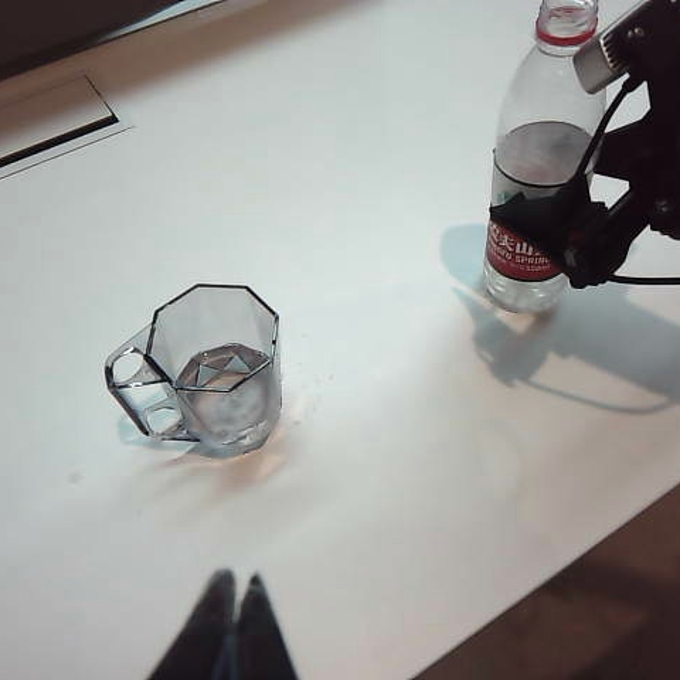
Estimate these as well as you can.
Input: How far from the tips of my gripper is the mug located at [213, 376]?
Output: about 38.1 centimeters
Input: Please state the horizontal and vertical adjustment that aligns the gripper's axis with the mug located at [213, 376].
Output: left by 6.0 centimeters / down by 17.1 centimeters
